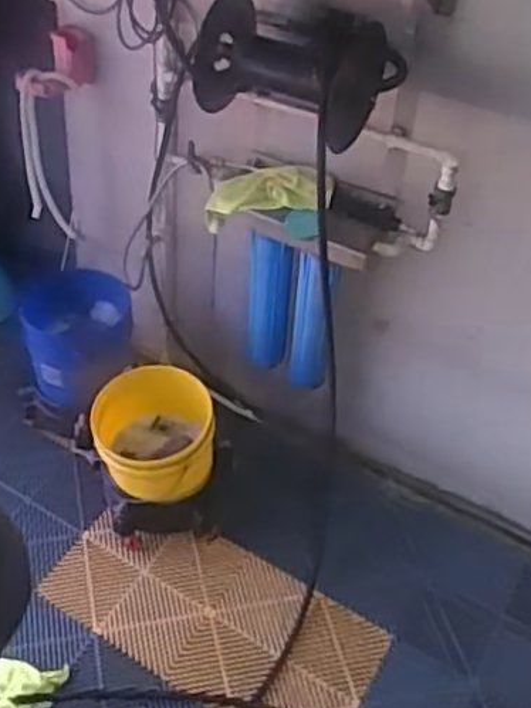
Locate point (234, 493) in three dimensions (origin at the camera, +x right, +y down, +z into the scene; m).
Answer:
(-0.090, 0.382, 2.509)

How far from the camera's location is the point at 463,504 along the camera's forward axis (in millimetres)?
2456

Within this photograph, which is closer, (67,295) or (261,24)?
(261,24)

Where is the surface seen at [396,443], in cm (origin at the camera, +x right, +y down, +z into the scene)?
(34.9, 23.4, 245.5)

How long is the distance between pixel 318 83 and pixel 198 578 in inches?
50.29

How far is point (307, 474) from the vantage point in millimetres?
2519

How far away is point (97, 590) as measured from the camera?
2247 millimetres

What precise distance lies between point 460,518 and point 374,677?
0.526 m

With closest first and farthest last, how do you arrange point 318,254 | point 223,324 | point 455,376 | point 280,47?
point 280,47 < point 318,254 < point 455,376 < point 223,324

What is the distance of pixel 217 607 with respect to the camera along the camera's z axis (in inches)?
88.16

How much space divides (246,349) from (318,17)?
1010 millimetres

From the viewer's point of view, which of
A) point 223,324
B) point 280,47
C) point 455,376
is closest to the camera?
point 280,47

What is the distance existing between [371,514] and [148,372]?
0.714m

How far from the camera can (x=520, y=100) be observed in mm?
1778

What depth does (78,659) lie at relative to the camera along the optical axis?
82.97 inches

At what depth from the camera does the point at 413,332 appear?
226.6 centimetres

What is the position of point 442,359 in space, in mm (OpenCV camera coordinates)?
(439, 8, 2262)

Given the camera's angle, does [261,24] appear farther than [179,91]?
No

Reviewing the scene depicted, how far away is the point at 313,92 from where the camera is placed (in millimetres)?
1694

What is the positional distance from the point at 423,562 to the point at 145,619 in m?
0.724

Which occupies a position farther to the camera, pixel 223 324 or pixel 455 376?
pixel 223 324

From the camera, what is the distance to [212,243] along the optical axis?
7.543ft

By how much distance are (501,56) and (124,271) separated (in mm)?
1272
